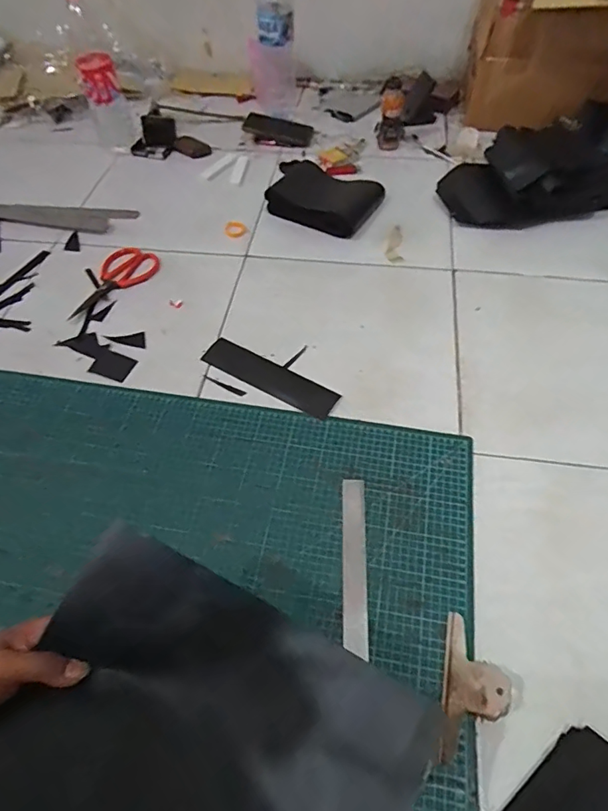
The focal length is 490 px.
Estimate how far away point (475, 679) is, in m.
0.487
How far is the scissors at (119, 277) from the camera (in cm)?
90.4
